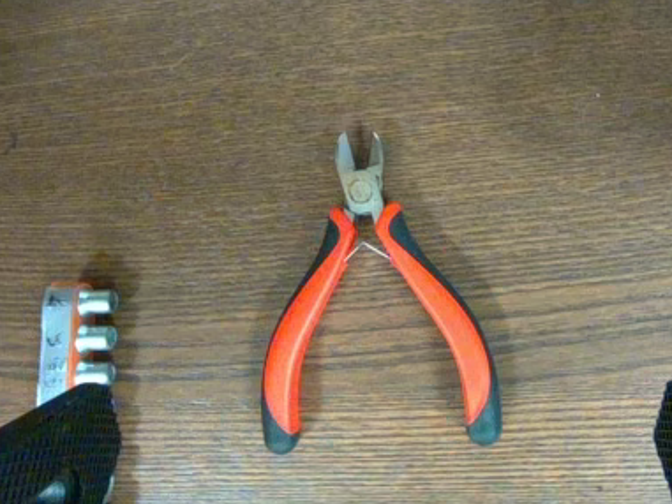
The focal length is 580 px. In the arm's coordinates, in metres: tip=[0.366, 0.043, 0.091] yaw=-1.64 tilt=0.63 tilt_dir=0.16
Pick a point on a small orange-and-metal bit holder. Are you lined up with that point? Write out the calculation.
Small orange-and-metal bit holder: pixel (78, 339)
Spot straight below the gripper: (435, 357)
Offset right in the image ≈ -0.121 m
Offset up in the image ≈ 0.004 m
Image right, in the arm's axes = (cos(yaw), sin(yaw)) = (cos(-1.64), sin(-1.64)) = (-0.069, -0.998)
Image up, in the arm's axes = (-sin(yaw), cos(yaw)) = (0.998, -0.069)
Move = offset right · image right + offset up · image up = -0.121 · (-0.069, -0.998) + 0.004 · (0.998, -0.069) = (0.012, 0.120) m
Target = tip + move = (0.366, 0.043) + (0.012, 0.120) = (0.378, 0.163) m
Length of the move = √(0.012² + 0.120²) = 0.121 m
Lined up (within 0.02 m)? 0.121 ≥ 0.02, so no
